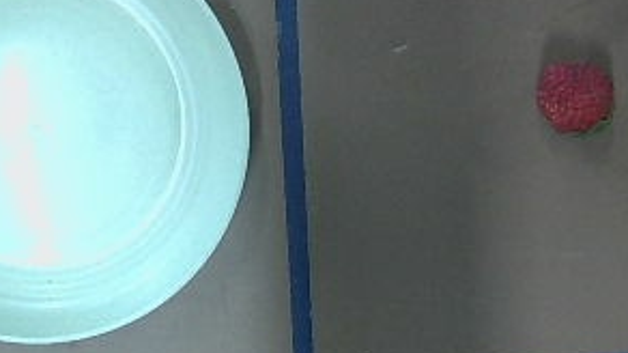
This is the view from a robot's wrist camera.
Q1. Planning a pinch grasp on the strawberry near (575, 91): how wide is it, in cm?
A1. About 3.1 centimeters, judging by the image.

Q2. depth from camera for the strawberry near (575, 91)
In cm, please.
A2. About 43.2 centimeters.

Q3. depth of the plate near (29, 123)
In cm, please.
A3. About 46.2 centimeters from the camera.

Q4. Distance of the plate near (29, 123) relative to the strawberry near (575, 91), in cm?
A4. Around 24.1 centimeters.

